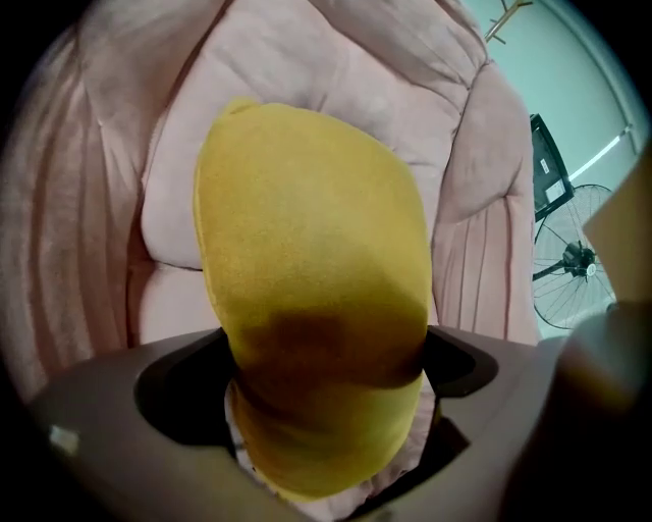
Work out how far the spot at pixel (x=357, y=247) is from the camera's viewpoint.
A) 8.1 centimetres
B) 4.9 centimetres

A) 8.1 centimetres

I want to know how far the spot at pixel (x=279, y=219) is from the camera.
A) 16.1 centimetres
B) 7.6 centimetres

B) 7.6 centimetres

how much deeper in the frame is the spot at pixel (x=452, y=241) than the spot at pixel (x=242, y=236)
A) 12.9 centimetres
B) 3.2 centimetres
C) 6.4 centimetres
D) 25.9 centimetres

A) 12.9 centimetres

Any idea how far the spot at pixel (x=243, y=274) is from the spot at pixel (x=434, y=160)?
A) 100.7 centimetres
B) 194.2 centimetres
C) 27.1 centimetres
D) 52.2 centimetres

C) 27.1 centimetres

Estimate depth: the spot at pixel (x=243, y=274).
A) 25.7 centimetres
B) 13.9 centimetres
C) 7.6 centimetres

C) 7.6 centimetres

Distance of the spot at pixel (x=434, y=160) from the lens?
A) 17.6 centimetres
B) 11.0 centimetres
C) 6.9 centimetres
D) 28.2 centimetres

A) 17.6 centimetres

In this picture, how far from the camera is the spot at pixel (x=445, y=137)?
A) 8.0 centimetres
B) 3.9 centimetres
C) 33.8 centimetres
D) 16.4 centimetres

D) 16.4 centimetres

